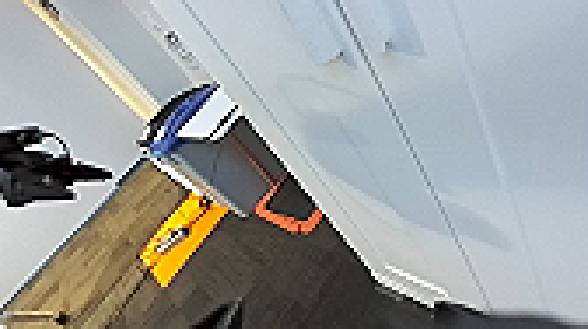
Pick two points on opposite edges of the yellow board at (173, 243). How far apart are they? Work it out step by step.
Actual size ~ 49.7 cm
Endpoints: (151, 271), (202, 209)
Size in pixels = sqrt((202 - 151)**2 + (271 - 209)**2) = 80 px
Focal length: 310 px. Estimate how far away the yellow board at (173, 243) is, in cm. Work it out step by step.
Depth = focal length * actual size / size in pixels = 310 * 49.7 / 80 = 192.6 cm
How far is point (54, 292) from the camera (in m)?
2.44
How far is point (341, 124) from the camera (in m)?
0.49
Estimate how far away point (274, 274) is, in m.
1.39
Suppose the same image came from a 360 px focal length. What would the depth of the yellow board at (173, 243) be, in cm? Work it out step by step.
Depth = focal length * actual size / size in pixels = 360 * 49.7 / 80 = 223.7 cm
